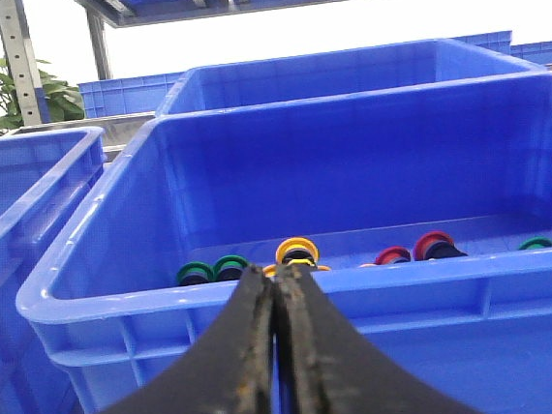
(1) Give the depth of the yellow button @ <296, 251> relative to the camera. (Unit: cm)
Solution: 41.9 cm, roughly.
(2) Work out which of the spot at pixel <8, 44> and the crate @ <349, 162> is closer to the camera.
Solution: The crate @ <349, 162> is closer to the camera.
(3) The spot at pixel <353, 110> vs the spot at pixel <251, 297>: is the first one farther from the camera? Return a boolean.
Solution: true
